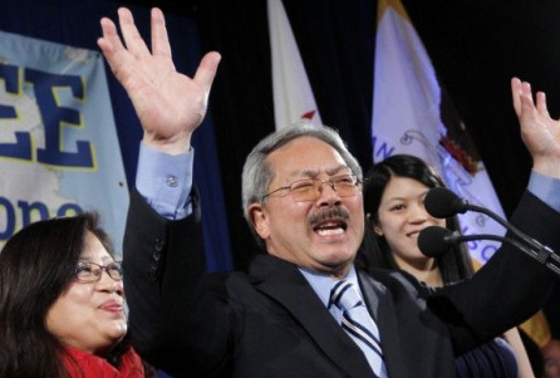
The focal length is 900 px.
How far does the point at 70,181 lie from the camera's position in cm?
312

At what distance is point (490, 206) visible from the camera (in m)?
3.83

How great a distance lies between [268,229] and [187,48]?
2306 millimetres

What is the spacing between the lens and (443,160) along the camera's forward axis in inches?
152

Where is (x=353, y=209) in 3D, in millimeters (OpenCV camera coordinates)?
(137, 37, 1673)

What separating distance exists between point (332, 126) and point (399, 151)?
0.34 meters

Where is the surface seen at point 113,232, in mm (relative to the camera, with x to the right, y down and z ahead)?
(-582, 154, 3148)

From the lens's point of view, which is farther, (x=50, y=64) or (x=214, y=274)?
(x=50, y=64)

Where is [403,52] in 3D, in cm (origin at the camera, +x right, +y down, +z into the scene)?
(57, -63, 413)

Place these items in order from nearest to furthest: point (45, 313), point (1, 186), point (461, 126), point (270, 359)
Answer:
point (270, 359)
point (45, 313)
point (1, 186)
point (461, 126)

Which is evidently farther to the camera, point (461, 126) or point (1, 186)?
point (461, 126)

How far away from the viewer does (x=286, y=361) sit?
4.67 feet

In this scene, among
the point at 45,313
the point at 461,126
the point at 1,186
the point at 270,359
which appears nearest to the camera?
the point at 270,359

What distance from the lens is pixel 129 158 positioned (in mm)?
3449

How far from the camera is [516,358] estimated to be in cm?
223

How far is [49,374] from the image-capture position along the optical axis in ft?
5.77

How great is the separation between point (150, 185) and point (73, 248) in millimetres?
714

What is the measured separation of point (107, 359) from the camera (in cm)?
192

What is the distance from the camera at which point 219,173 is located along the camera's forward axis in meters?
3.68

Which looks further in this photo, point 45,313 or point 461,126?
point 461,126

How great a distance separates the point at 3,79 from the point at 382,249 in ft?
4.87

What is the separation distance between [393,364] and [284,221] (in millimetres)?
338

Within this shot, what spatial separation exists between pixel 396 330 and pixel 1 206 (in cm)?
177
